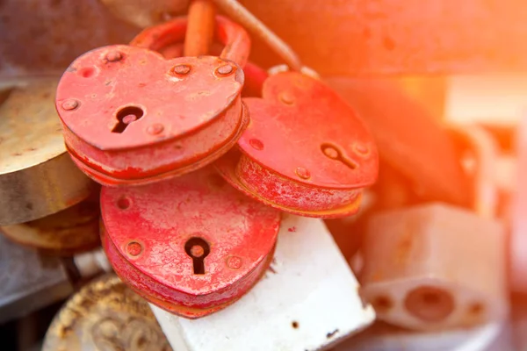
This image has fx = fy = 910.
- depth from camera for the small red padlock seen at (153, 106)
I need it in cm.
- The small red padlock seen at (153, 106) sits about 26 cm away.
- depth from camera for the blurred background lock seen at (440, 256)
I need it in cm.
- The blurred background lock seen at (440, 256) sits about 37 cm away.
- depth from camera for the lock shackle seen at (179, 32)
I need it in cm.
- The lock shackle seen at (179, 32) sits about 31 cm away.
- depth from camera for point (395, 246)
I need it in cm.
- Point (395, 246) sits about 39 cm away.
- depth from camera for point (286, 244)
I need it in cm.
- Point (286, 244) sits about 31 cm away.
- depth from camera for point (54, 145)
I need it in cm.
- Point (54, 145) sits about 30 cm away.
